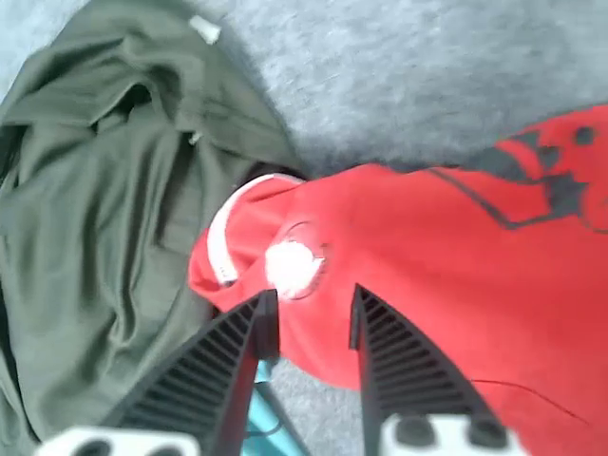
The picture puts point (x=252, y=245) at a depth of 0.18 metres.
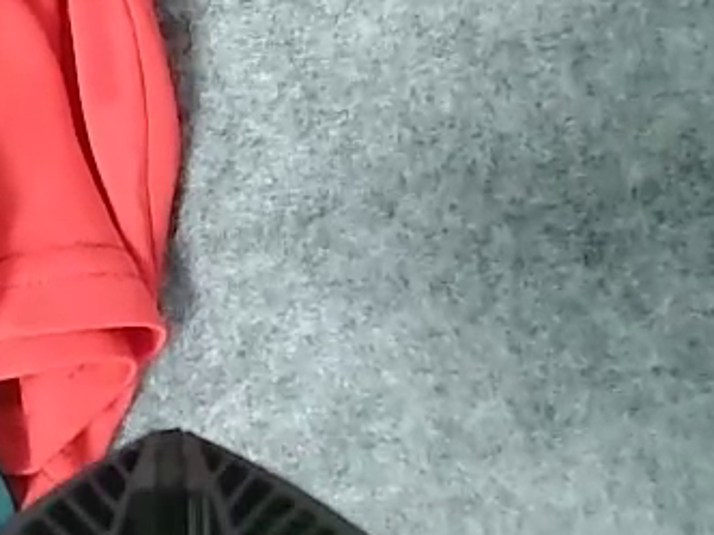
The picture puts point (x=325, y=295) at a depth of 0.22 metres.
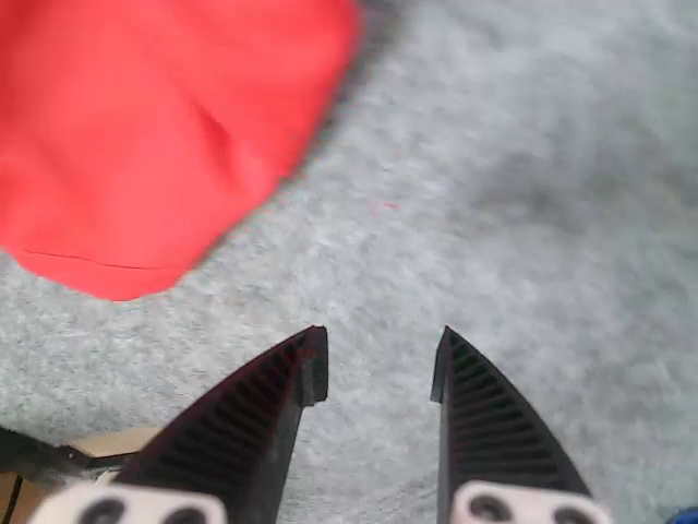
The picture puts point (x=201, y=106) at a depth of 0.15 metres.
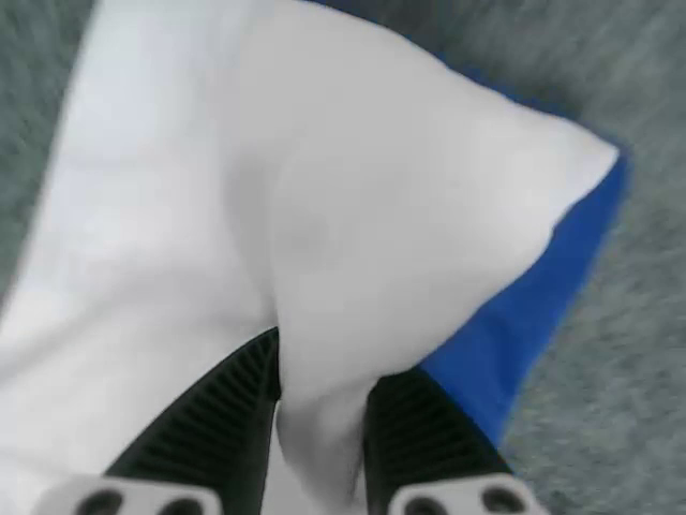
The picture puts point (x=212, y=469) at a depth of 0.08 metres.
